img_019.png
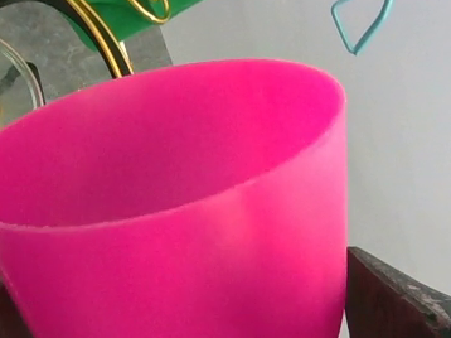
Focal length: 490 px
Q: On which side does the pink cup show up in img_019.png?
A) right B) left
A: B
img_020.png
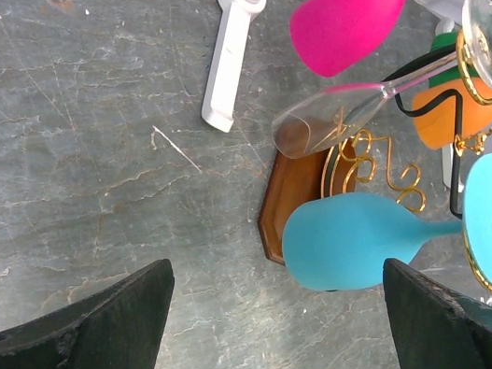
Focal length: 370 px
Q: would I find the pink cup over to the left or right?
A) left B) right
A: B
